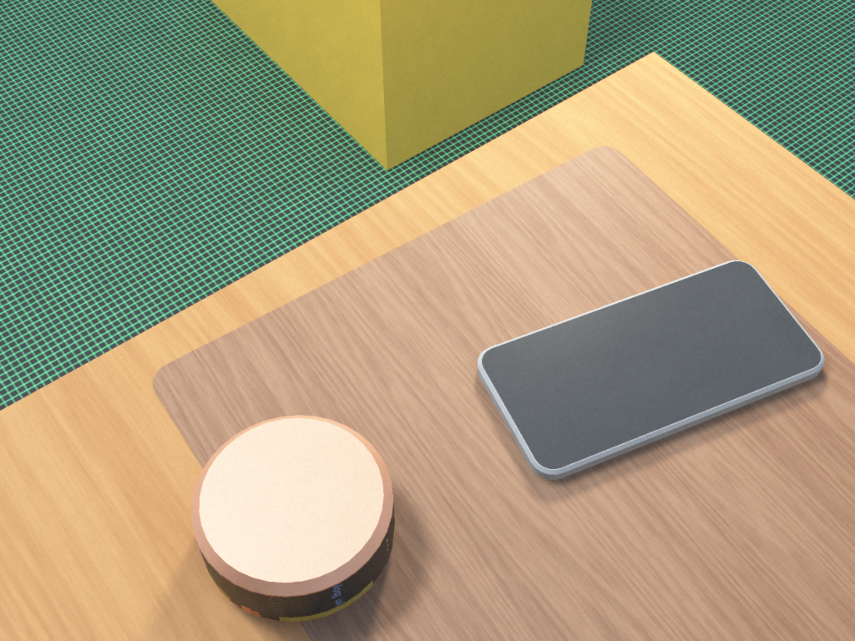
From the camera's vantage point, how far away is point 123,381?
54.3 centimetres

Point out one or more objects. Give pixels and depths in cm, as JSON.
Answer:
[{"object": "can", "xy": [295, 517], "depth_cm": 46.0}]

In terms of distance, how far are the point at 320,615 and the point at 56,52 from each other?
1.807 metres

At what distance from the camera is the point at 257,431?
48.5cm

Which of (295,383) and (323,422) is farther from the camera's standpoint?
(295,383)

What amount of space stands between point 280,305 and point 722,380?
224mm

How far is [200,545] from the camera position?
17.94 inches

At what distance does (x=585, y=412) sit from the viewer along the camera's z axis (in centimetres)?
52.2

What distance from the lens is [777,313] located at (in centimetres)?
55.7

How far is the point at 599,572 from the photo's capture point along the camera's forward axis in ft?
1.583

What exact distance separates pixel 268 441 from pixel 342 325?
9.9cm

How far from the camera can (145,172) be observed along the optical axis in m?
1.854

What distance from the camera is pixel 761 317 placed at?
1.823ft

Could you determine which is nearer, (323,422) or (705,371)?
(323,422)

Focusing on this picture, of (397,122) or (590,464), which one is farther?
(397,122)

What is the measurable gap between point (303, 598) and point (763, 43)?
1.846m

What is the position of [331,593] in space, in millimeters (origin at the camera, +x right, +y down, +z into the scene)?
(-39, 111, 451)

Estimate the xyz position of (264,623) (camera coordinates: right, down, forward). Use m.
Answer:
(-0.069, 0.128, 0.469)
